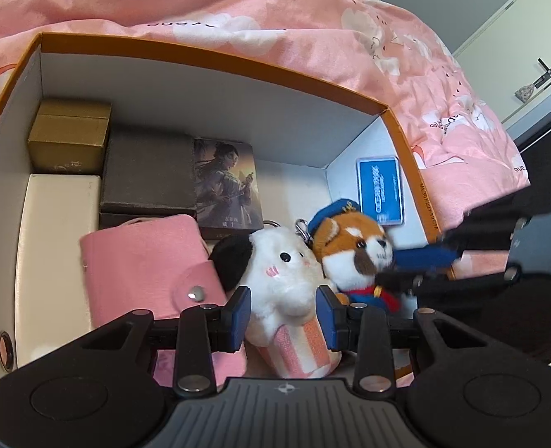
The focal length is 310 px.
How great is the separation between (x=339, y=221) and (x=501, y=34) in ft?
8.241

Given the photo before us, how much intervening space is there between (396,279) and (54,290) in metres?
0.223

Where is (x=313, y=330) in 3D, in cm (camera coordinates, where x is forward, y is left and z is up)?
(19.3, -2.4, -6.9)

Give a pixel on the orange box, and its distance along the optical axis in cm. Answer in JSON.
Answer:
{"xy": [210, 58], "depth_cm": 18.8}

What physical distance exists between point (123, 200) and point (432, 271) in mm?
209

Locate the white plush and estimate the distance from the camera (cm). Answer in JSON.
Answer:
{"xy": [280, 274], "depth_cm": 18.9}

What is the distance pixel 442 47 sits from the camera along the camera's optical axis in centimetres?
105.0

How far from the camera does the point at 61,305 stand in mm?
156

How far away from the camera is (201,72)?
7.79 inches

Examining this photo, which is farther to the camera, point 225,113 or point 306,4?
point 306,4

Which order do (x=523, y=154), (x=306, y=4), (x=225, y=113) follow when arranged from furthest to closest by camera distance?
(x=523, y=154) → (x=306, y=4) → (x=225, y=113)

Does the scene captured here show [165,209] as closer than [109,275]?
No

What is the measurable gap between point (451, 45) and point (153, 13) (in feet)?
8.251

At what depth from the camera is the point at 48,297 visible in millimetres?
153

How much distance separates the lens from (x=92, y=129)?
181 millimetres

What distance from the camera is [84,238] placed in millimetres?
157

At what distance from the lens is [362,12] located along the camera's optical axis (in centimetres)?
49.8

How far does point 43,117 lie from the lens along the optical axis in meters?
0.164

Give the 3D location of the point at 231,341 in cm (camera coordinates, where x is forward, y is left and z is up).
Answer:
(10.3, 1.6, -4.1)
